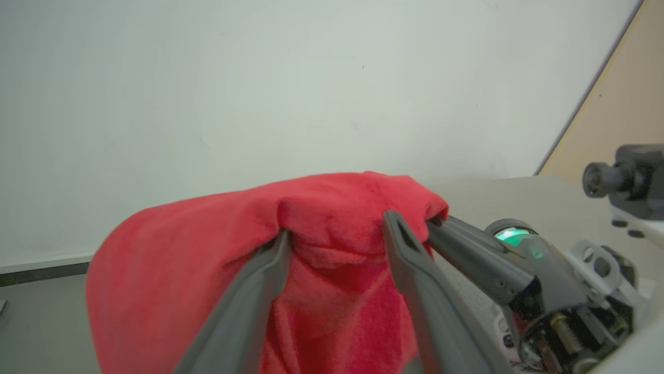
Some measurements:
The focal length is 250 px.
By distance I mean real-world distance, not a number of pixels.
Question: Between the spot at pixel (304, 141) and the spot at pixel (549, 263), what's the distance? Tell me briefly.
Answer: Estimated: 26.2 inches.

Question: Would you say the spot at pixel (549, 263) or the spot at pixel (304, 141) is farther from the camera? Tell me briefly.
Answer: The spot at pixel (304, 141), by depth.

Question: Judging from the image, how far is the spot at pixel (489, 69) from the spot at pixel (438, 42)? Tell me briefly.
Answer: About 11.2 inches.

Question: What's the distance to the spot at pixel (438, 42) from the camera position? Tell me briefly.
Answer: About 29.3 inches from the camera.

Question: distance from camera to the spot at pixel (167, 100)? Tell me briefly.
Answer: 21.0 inches.

